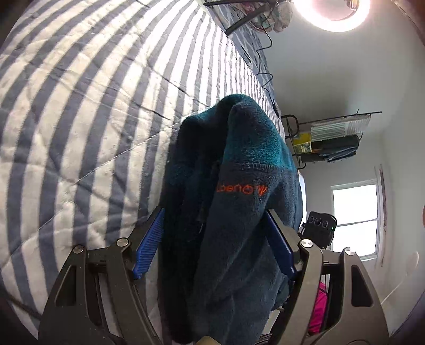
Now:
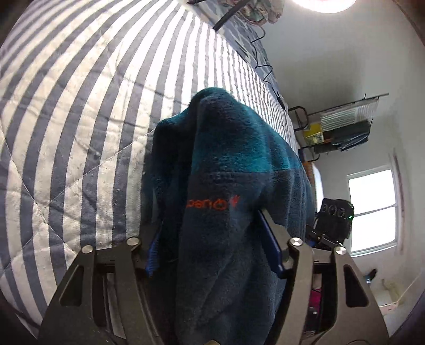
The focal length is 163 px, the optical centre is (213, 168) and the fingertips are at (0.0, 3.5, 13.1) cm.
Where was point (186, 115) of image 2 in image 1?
[211, 114]
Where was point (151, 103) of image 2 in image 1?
[176, 98]
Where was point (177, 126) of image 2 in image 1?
[203, 122]
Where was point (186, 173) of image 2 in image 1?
[208, 165]
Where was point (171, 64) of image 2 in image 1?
[191, 64]
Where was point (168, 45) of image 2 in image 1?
[189, 45]
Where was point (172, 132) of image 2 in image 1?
[198, 127]
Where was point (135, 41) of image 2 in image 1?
[162, 37]
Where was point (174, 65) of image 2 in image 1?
[194, 65]
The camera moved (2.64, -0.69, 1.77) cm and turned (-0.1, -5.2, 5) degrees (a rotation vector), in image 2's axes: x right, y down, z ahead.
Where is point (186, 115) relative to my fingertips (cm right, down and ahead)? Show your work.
Match in image 1: (211, 114)
Lens distortion: small
With the camera's turn undone = (211, 114) rotated by (0.1, 5.2, -5) degrees = (221, 113)
Disparity in x = 221 - 186 = 35 px
Pixels from centre = 221 - 213 = 8 px
Depth = (focal length * move right - pixels from centre * move ahead) / disparity = (163 * 2.64 - 8 * 1.77) / 35 = (430.32 - 14.16) / 35 = 416.16 / 35 = 11.9 cm
Right of the camera ≈ -2.1 cm
Down from the camera ≈ -4.0 cm
From the fingertips = (right, down, depth) - fingertips = (-2.1, -4.0, 11.9) - (0.0, 3.5, 13.1) = (-2.1, -7.5, -1.2) cm
Would the fingertips close on that exact spot? no
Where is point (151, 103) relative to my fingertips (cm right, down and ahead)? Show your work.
Match in image 1: (176, 98)
Lens distortion: too large to triangulate
Depth by eye ≈ 12.8 cm
Right of the camera ≈ -5.4 cm
Down from the camera ≈ -5.7 cm
From the fingertips = (right, down, depth) - fingertips = (-5.4, -5.7, 12.8) - (0.0, 3.5, 13.1) = (-5.4, -9.2, -0.3) cm
Would the fingertips close on that exact spot? no
